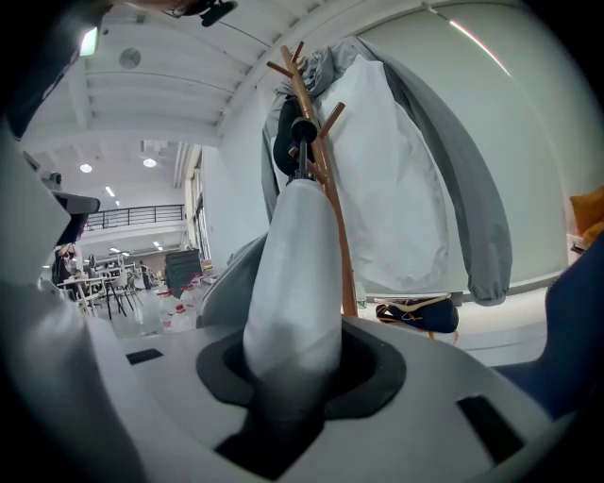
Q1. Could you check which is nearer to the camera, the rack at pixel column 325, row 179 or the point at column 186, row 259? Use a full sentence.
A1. Looking at the rack at pixel column 325, row 179 and the point at column 186, row 259, what sits nearer the lens is the rack at pixel column 325, row 179.

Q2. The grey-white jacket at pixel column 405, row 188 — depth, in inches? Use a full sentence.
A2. The grey-white jacket at pixel column 405, row 188 appears at a camera distance of 7.1 in.

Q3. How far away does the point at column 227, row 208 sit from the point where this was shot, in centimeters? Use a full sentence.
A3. The distance between the lens and the point at column 227, row 208 is 166.7 cm.

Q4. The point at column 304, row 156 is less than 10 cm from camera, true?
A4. No

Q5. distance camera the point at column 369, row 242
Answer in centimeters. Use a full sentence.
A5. The estimated depth of the point at column 369, row 242 from the camera is 26.5 cm.

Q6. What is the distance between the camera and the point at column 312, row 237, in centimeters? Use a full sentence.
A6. The point at column 312, row 237 sits 7.8 cm from the camera.

